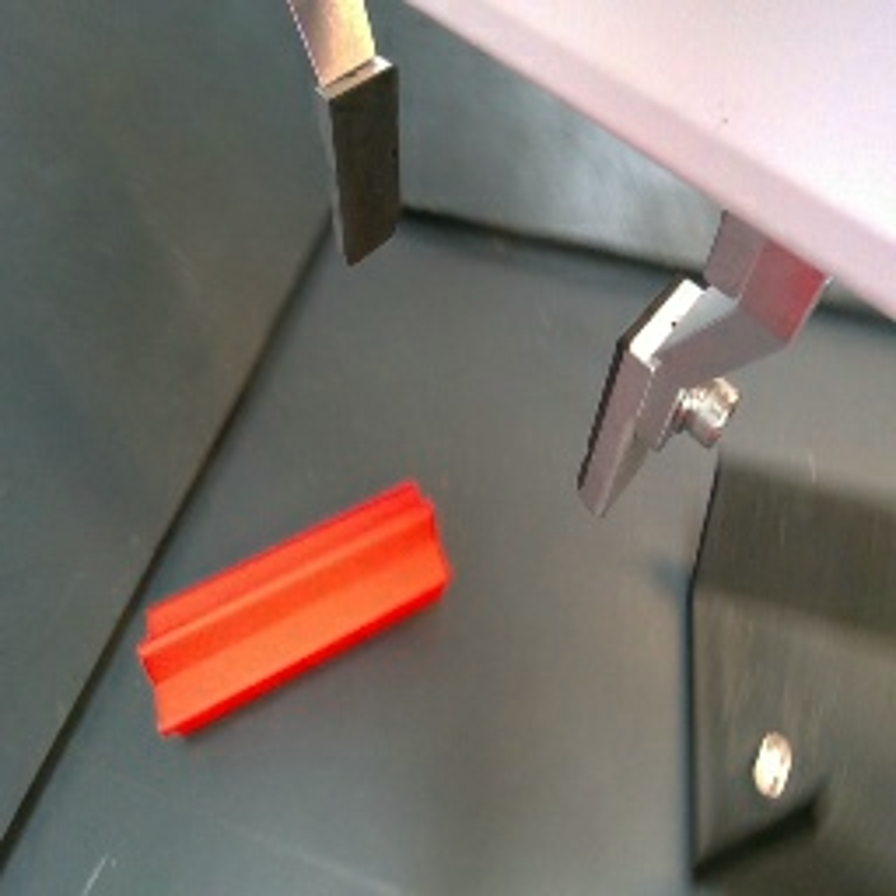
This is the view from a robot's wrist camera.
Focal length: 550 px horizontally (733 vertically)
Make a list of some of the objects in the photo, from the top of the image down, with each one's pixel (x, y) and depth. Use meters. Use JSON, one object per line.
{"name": "black metal bracket", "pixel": [792, 603], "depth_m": 0.203}
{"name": "red plastic block", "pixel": [236, 635], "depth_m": 0.182}

